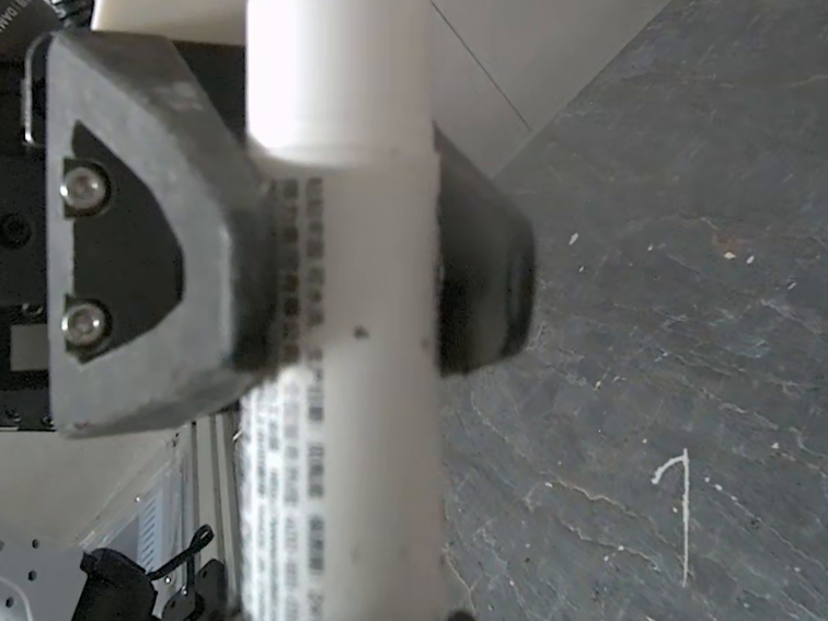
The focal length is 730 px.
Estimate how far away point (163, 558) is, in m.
0.71
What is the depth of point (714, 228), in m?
0.49
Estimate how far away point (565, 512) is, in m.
0.44
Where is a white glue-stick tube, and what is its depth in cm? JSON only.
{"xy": [345, 599], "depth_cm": 7.7}
